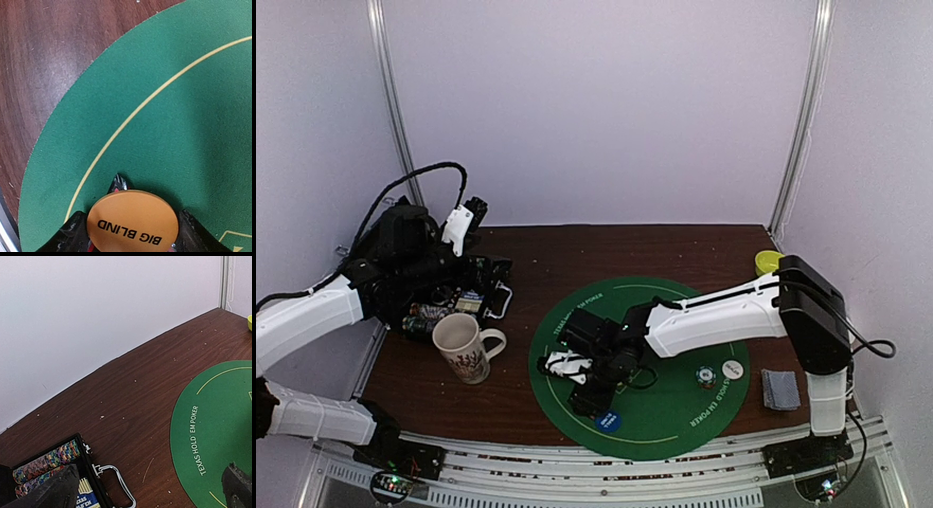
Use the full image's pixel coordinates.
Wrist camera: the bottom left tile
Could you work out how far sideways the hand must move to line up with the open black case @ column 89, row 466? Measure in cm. 11.8 centimeters left
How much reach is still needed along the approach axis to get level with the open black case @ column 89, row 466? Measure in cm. 14.6 centimeters
